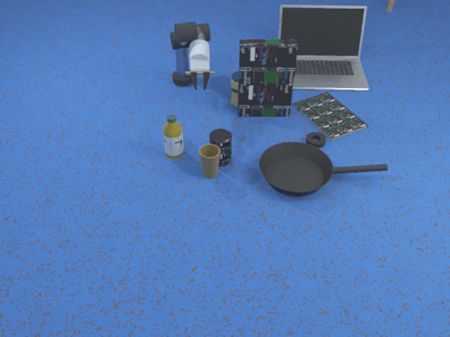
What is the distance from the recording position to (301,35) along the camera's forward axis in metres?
2.137

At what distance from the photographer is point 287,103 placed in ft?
6.058

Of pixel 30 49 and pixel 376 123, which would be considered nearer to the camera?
pixel 376 123

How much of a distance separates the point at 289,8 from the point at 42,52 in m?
1.088

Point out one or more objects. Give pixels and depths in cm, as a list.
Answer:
- pan (302, 168): 167.4 cm

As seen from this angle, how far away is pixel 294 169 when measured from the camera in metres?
1.671

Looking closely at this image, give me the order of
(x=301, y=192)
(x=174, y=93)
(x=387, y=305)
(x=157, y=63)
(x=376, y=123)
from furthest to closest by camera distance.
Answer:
(x=157, y=63) > (x=174, y=93) > (x=376, y=123) > (x=301, y=192) > (x=387, y=305)

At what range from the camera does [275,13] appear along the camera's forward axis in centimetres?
251.2

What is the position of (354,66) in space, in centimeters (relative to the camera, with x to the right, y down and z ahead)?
(54.8, -43.2, 213.2)

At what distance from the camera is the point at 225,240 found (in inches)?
57.29

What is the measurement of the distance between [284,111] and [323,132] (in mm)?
164

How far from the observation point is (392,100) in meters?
1.970

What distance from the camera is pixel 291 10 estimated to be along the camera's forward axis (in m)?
2.090

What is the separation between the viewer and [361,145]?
5.806ft

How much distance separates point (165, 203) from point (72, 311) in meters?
0.430

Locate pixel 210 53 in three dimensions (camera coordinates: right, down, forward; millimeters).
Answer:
(-64, -510, 2228)

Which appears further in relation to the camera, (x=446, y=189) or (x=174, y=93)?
(x=174, y=93)

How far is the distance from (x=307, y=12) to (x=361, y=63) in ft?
1.058
